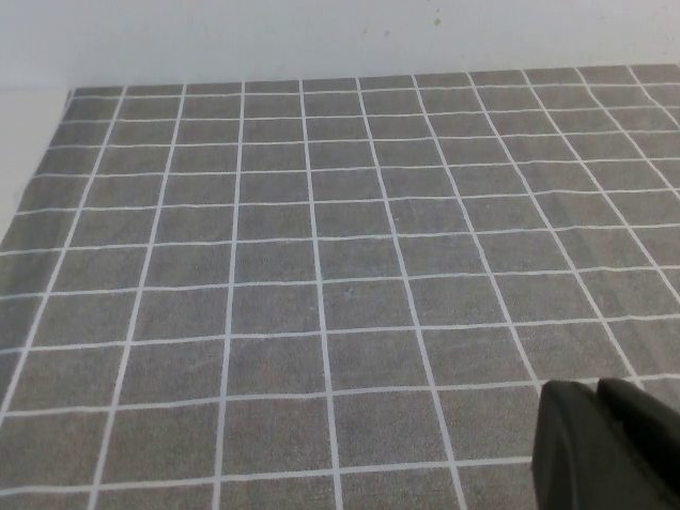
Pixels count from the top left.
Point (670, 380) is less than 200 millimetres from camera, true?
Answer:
No.
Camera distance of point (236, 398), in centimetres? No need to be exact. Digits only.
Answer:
31
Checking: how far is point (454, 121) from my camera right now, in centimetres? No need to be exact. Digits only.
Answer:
55
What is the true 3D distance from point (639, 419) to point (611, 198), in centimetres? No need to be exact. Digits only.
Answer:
40
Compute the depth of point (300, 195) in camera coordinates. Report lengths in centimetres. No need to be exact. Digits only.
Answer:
46
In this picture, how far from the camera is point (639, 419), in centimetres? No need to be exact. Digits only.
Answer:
9
